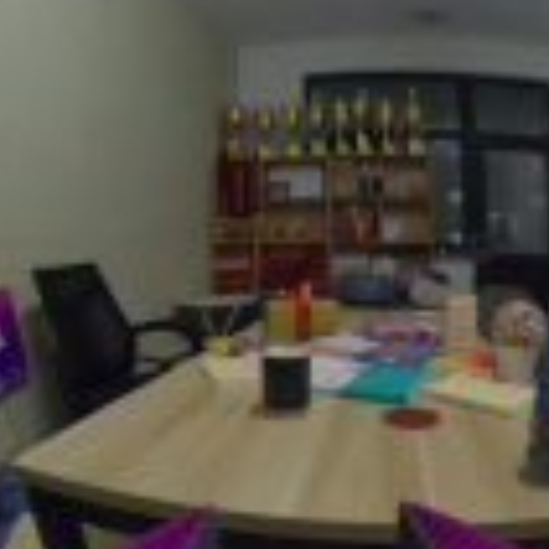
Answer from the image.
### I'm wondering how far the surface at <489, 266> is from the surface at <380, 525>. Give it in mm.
3692mm.

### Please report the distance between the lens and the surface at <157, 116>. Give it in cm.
289.1cm.

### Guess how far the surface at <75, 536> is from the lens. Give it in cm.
46.8cm.

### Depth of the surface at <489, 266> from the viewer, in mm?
3606mm.

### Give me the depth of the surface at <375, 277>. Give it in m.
2.841m.

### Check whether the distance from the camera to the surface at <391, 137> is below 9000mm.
Yes.

